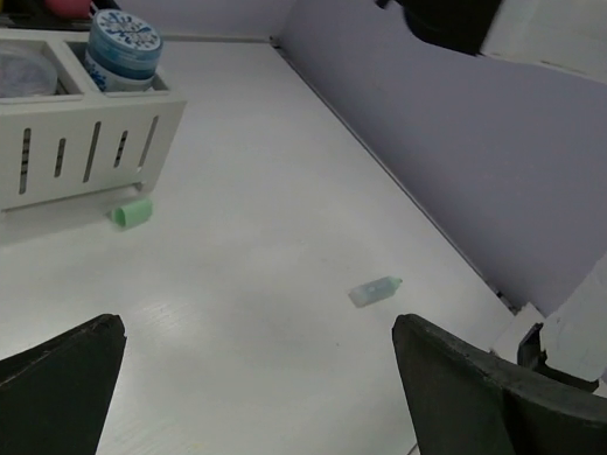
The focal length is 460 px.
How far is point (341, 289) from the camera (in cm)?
59.7
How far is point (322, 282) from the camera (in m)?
0.587
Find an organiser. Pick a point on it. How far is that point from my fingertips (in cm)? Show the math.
Where the fingertips would meet: pixel (257, 322), depth ≈ 14.9 cm
Organiser: pixel (78, 140), depth ≈ 40.7 cm
Ahead = object depth - fingertip depth = 40.7 - 14.9 = 25.8 cm
Right of the fingertips ≈ -17.1 cm
Down from the fingertips ≈ -13.5 cm
Total distance = √(ahead² + right² + down²) = √(25.8² + (-17.1)² + (-13.5)²) = 33.8 cm
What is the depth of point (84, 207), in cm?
48.4
